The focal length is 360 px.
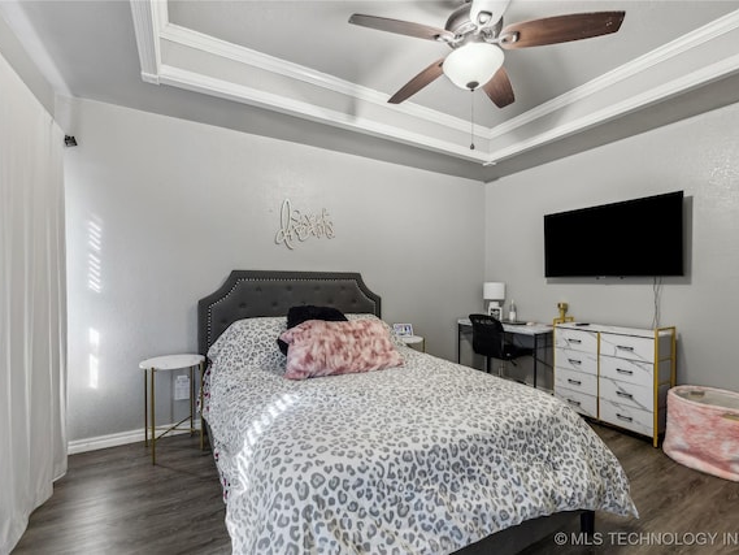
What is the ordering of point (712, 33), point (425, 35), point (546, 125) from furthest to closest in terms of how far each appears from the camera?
point (546, 125)
point (712, 33)
point (425, 35)

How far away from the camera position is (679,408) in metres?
2.38

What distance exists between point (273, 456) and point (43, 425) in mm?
1550

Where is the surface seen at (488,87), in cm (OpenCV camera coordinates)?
(72, -115, 218)

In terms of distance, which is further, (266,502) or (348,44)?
(348,44)

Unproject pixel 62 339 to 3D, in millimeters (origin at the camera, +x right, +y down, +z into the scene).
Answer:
(-1810, 368, 2182)

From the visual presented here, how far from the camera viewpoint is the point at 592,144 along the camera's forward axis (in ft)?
10.7

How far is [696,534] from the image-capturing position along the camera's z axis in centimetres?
169

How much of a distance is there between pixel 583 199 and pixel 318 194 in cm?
251

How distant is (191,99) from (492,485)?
285cm

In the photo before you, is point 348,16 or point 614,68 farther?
point 614,68

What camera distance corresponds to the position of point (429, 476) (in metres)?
1.26

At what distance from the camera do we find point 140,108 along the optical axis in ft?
8.74

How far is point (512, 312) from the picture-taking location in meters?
3.96

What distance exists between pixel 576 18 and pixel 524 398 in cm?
172

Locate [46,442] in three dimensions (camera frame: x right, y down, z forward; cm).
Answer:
(-170, 87, 194)

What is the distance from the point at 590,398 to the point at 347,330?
2.19m

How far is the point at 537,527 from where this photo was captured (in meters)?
1.46

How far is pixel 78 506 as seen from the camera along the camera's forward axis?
1.93m

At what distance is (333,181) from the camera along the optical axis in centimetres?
341

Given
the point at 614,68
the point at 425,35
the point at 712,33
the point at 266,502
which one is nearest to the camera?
the point at 266,502

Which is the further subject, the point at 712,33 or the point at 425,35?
the point at 712,33

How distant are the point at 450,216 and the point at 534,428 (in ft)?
9.76
